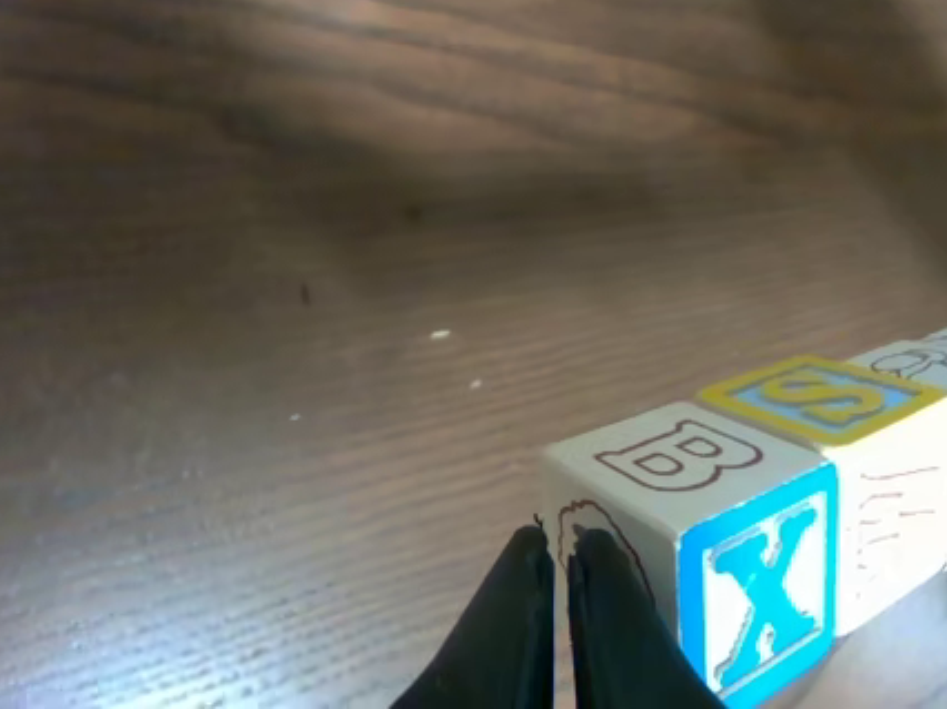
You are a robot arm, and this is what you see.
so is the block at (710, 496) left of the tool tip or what Nope.
